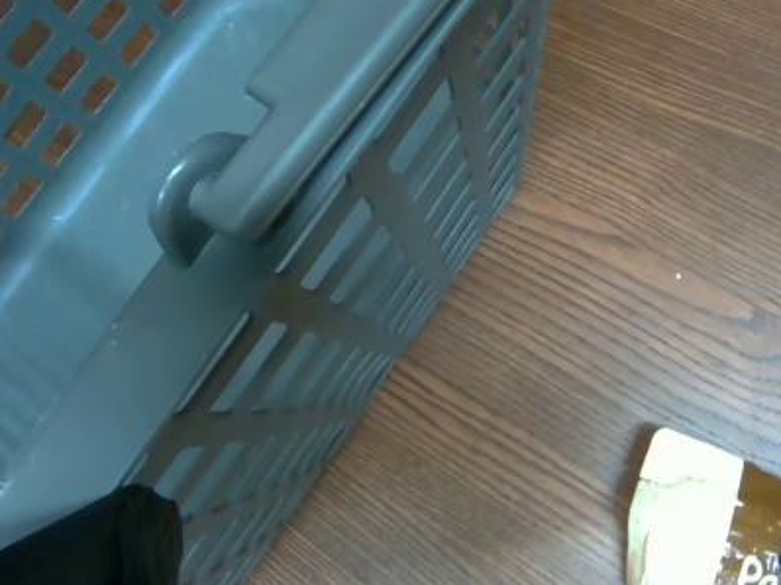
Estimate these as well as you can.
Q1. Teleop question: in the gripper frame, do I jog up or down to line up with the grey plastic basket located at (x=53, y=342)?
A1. The gripper should go down.

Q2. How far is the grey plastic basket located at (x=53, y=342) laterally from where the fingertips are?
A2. Best guess: 24 cm left.

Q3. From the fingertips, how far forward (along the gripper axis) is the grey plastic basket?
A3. Approximately 25 cm.

